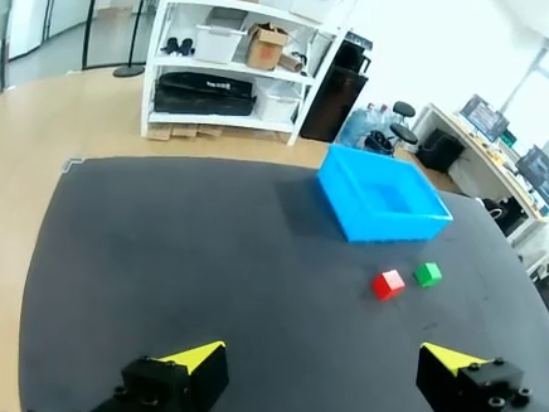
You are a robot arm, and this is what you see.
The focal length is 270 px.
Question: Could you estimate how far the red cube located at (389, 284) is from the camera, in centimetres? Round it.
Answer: That's 32 cm.

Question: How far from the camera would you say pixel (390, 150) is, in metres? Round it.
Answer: Around 2.03 m.

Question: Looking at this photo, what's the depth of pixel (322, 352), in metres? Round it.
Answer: Maybe 0.25 m.

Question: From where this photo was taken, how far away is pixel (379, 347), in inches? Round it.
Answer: Close to 11 in.

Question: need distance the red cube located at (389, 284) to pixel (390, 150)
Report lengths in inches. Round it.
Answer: Best guess: 78 in.

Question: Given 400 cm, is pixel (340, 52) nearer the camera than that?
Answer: Yes.

